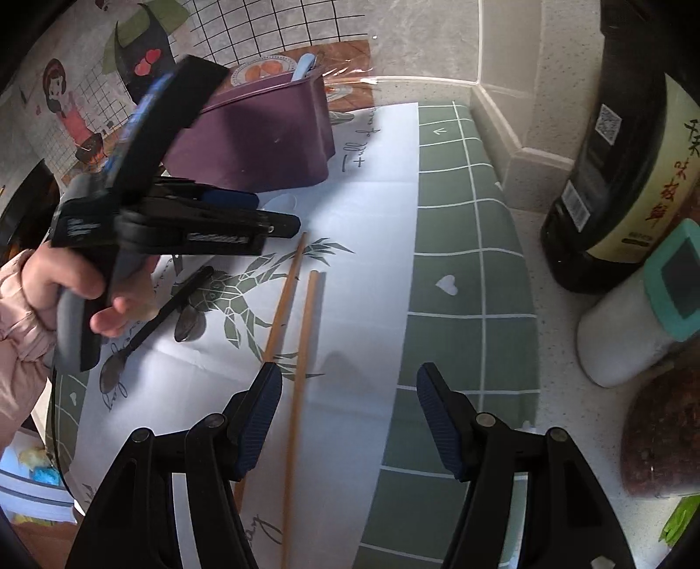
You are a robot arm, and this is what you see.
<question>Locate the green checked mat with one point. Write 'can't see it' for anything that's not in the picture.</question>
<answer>(460,272)</answer>
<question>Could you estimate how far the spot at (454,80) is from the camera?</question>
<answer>25.7 centimetres</answer>
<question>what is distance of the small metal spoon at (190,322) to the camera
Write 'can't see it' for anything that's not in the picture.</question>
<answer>19.0 centimetres</answer>
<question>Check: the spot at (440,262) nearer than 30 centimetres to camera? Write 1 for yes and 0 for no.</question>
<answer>1</answer>
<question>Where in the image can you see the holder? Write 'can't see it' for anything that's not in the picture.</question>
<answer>(263,145)</answer>
